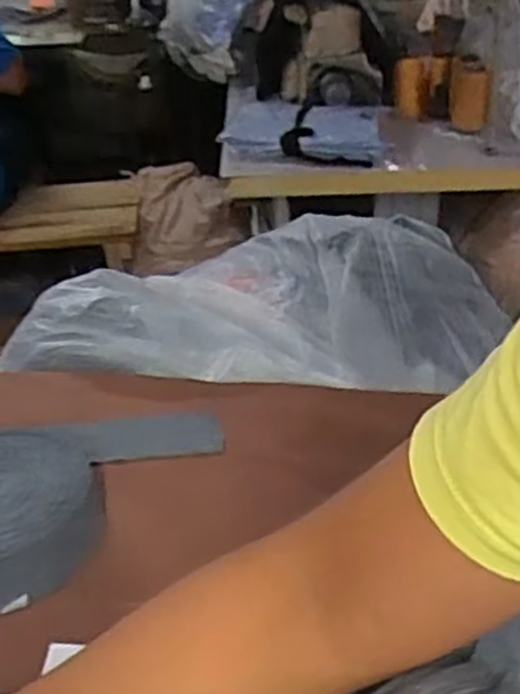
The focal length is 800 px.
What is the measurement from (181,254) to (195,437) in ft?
4.409

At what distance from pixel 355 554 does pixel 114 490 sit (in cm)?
31.3

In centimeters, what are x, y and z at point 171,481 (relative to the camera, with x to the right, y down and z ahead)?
(-6.9, 10.5, 61.5)

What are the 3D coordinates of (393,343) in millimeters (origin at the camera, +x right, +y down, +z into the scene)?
(136, -2, 811)

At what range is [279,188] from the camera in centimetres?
139.2

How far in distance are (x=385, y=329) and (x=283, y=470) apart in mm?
256

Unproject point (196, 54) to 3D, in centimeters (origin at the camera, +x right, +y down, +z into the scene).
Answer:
(-14.0, -64.3, 181.7)

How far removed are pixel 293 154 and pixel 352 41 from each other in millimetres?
293

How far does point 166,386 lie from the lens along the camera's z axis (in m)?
0.713

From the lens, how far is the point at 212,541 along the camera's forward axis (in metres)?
0.578

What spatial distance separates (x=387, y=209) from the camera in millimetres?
1478

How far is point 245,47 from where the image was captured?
1.787 metres

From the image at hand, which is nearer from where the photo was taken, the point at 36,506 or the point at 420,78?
the point at 36,506

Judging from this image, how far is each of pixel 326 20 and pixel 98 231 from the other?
0.695 m

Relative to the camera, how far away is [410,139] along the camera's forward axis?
147.1cm

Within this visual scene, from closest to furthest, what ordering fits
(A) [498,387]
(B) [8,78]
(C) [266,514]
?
(A) [498,387], (C) [266,514], (B) [8,78]

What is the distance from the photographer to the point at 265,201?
1.465m

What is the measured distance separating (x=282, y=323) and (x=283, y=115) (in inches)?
31.00

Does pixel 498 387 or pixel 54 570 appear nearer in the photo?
pixel 498 387

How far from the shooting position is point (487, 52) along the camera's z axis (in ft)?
5.436

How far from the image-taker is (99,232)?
6.147ft

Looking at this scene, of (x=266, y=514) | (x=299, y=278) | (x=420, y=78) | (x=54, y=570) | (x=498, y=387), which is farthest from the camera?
(x=420, y=78)
